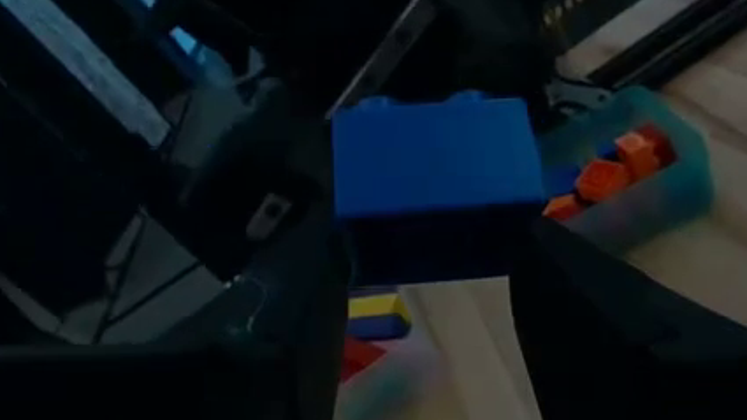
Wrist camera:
> Planning a pinch grasp on the blue block at (436, 162): how wide is it?
3.2 centimeters
> How far does the blue block at (436, 162) lie from the point of view of this shot?
8.9 centimeters
> I want to know how far the small orange block at (566, 206) is from the camera.
51.2 centimeters
